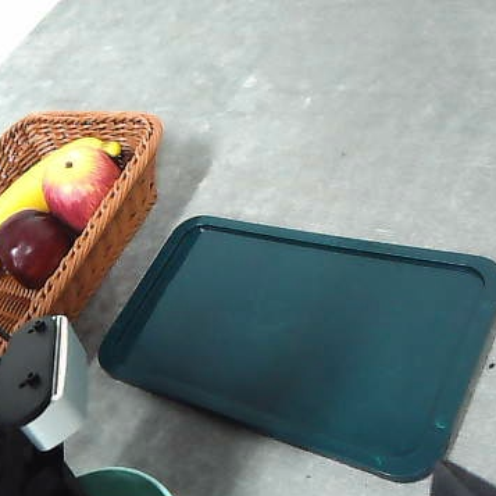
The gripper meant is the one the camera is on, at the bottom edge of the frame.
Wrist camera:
closest to end effector among the apple seen at (x=81, y=185) and the tray seen at (x=309, y=341) = tray
tool tip to the basket seen at (x=100, y=229) (cm) = 39.7
L/R of the dark plum-like fruit seen at (x=27, y=246) w.r.t. gripper = left
gripper approach offset of the dark plum-like fruit seen at (x=27, y=246) (cm) = 40.1
